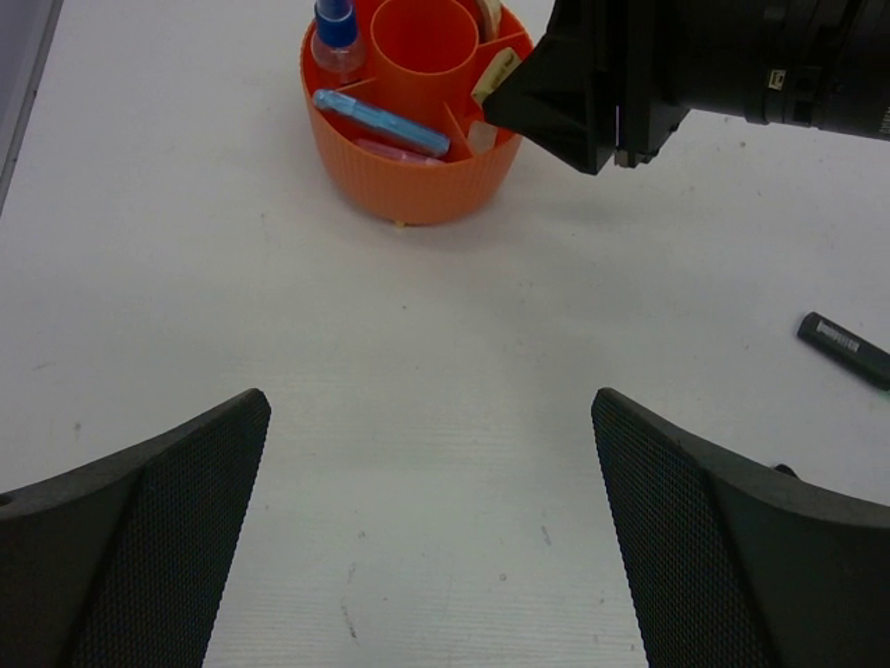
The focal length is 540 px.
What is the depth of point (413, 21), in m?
0.330
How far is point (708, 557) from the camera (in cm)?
8.6
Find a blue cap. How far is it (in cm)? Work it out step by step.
Location: (338, 35)
Opposite edges: (318, 25), (356, 20)
Span in pixels = √((356 - 318)² + (25 - 20)²) = 38 px
Real span ≈ 2.1 cm
Depth = focal length × real span / span in pixels = 540 × 2.1 / 38 = 29.8 cm
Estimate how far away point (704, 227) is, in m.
0.431
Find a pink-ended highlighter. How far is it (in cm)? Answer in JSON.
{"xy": [387, 152], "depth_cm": 33.7}
